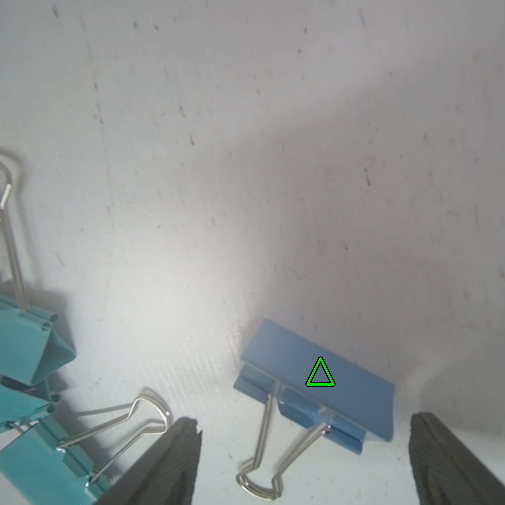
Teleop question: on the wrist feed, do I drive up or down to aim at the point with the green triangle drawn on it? Move the hand up.
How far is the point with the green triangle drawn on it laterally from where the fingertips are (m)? About 0.009 m right.
